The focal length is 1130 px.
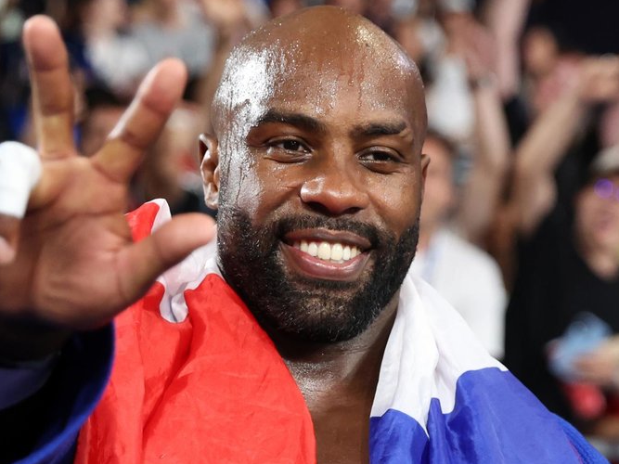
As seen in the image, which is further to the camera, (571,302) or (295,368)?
(571,302)

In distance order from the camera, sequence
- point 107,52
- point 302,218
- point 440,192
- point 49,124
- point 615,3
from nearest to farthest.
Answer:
1. point 49,124
2. point 302,218
3. point 440,192
4. point 107,52
5. point 615,3

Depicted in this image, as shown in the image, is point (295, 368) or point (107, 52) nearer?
point (295, 368)

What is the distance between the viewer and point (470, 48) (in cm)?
536

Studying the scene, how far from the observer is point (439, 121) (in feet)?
17.7

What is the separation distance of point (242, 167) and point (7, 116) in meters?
3.14

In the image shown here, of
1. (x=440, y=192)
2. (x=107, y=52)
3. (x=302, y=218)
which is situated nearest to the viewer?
(x=302, y=218)

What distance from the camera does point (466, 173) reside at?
180 inches

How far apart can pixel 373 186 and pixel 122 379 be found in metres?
0.51

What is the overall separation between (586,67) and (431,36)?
1.61 meters

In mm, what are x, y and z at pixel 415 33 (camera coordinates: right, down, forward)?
(551, -1032, 5887)

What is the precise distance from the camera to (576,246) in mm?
4085

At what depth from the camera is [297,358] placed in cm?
180

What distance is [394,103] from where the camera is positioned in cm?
179

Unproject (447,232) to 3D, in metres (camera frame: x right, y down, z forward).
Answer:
(0.53, 0.00, 4.33)

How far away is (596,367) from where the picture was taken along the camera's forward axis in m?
3.74

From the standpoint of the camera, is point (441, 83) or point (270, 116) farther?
point (441, 83)

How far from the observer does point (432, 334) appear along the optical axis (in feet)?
6.06

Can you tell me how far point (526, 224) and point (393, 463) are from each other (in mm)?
3036

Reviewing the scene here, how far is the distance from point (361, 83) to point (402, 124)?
0.30 ft

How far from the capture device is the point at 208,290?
5.64 ft

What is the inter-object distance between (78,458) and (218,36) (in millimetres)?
3439

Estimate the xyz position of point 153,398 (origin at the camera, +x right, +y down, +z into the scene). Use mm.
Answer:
(-211, 226, 1535)
